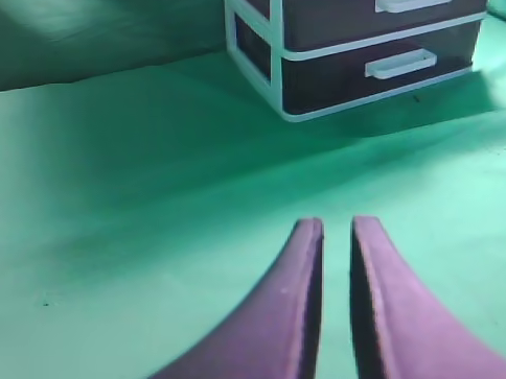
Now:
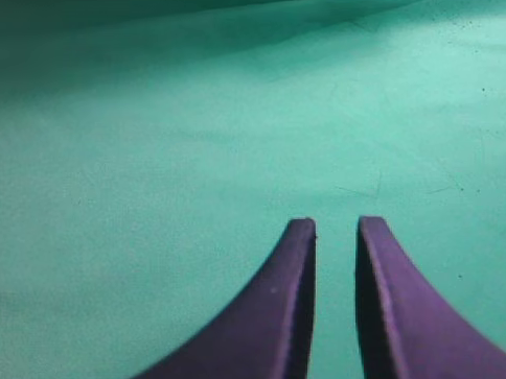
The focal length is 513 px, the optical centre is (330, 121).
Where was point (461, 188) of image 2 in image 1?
[496, 322]
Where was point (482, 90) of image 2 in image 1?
out of view
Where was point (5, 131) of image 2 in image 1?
[143, 285]
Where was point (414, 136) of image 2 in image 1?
[455, 271]
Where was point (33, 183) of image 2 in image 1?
[167, 330]
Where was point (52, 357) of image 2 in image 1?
out of view
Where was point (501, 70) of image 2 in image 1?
out of view
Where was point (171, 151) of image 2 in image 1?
hidden
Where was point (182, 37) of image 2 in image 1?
[264, 186]
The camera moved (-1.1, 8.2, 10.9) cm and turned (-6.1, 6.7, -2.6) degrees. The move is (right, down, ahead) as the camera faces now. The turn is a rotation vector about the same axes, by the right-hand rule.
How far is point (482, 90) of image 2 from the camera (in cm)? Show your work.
Match in image 1: out of view, so can't triangulate
Depth ≈ 47.2 cm
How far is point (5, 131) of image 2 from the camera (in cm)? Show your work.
Match in image 1: (143, 285)
Lens distortion: small
With the camera's turn undone = (143, 285) rotated by (6.1, -6.7, 2.6) degrees = (72, 223)
Parallax in y = 223 - 131 = 92 px
Pixels from centre = 223 - 121 = 102 px
Depth = (focal length * move down - pixels from centre * move ahead) / parallax = (513 * 8.2 - 102 * 10.9) / 92 = (4206.6 - 1111.8) / 92 = 3094.8 / 92 = 33.6 cm
